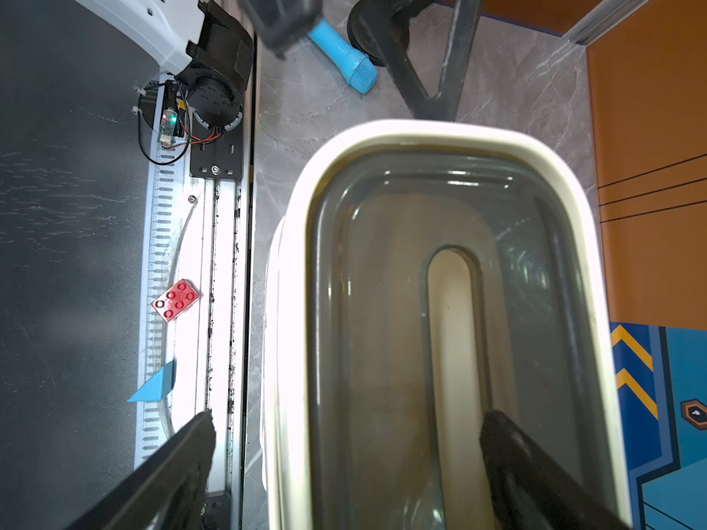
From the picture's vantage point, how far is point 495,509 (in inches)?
3.72

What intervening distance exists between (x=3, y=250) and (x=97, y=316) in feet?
0.422

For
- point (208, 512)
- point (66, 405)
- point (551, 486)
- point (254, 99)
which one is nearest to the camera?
point (551, 486)

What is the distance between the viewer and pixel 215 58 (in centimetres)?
31.5

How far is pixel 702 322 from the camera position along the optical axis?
524 millimetres

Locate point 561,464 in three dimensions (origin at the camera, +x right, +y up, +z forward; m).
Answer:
(0.087, -0.078, 0.128)

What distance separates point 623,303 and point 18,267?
102.4cm

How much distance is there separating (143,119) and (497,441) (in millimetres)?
528

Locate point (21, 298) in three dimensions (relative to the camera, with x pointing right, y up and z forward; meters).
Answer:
(-0.411, -0.038, 0.362)

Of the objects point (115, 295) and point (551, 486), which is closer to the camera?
point (551, 486)

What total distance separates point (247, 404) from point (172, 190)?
305 millimetres

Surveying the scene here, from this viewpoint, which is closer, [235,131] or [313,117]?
[235,131]

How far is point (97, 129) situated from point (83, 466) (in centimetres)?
40.8

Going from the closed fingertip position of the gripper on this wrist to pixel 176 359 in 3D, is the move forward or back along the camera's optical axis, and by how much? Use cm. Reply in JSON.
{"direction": "forward", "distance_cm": 30.9}

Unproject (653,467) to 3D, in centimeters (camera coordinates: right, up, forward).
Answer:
(58.1, -36.5, 59.3)

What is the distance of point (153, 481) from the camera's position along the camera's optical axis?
0.221 feet

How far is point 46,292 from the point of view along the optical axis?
0.369m

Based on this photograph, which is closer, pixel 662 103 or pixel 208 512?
pixel 208 512

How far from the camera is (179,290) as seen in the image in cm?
39.2

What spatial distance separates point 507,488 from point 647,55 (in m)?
0.862

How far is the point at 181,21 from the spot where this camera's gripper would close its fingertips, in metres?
0.378

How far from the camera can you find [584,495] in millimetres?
65

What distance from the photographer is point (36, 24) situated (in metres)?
0.384

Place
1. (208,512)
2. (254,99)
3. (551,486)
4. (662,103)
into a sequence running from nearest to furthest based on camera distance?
(551,486), (208,512), (254,99), (662,103)

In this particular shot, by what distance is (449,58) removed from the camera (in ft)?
0.421

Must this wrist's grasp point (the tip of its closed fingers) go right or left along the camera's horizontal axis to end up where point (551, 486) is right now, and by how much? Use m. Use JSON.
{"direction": "right", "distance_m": 0.045}

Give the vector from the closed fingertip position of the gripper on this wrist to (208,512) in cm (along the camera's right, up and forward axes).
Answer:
(-19.4, -26.1, 30.7)
